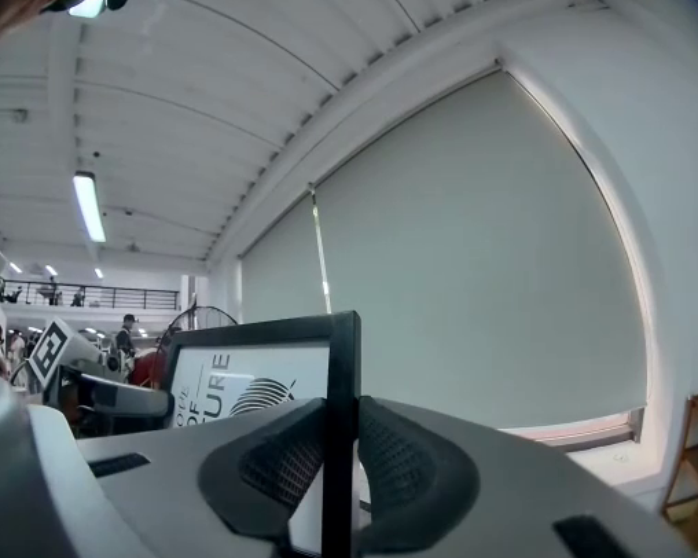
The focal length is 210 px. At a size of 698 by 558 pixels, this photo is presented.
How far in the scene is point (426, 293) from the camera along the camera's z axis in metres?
1.21

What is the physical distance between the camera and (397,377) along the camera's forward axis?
1.25 meters

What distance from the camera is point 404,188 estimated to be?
127.2cm

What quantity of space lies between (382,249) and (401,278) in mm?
229

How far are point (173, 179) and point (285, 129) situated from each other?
5.412ft

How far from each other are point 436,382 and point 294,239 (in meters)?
1.56

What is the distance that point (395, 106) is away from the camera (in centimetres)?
126.6

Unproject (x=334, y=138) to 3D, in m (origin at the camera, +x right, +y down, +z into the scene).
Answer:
(-0.108, -1.160, 1.545)

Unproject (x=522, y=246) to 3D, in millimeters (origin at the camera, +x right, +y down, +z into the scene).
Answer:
(928, -184, 938)

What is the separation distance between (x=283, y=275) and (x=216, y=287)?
62.20 inches

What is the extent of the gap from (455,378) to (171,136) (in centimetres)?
336.4

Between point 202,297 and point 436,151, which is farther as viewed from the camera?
point 202,297

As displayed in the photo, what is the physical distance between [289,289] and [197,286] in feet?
8.30

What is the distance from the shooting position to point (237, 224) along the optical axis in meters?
2.35

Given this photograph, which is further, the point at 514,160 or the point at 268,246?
the point at 268,246

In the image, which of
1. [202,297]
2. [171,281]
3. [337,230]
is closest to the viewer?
[337,230]

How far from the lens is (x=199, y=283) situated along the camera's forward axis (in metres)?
3.14

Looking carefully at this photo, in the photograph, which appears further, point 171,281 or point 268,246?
point 171,281

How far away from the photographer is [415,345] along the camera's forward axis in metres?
1.19

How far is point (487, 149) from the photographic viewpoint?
1.00 m

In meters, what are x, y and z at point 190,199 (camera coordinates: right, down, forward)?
(-2.251, -1.171, 2.451)

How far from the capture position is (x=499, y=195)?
0.99m

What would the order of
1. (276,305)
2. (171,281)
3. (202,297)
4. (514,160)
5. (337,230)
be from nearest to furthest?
(514,160) < (337,230) < (276,305) < (202,297) < (171,281)
